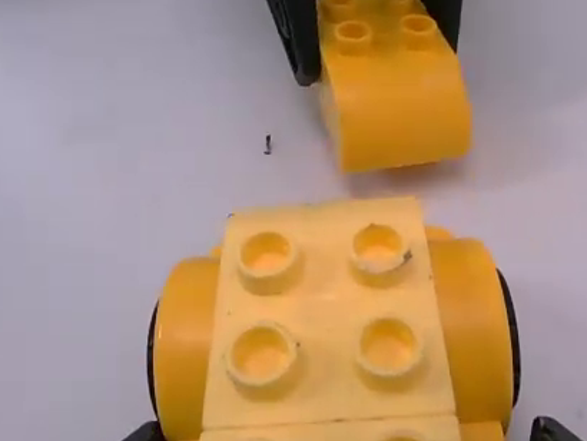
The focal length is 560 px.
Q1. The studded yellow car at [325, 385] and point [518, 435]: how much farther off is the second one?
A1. 29 mm

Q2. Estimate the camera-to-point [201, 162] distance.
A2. 163 mm

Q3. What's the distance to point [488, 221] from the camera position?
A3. 134 mm

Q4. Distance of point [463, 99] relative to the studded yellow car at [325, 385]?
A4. 84 mm

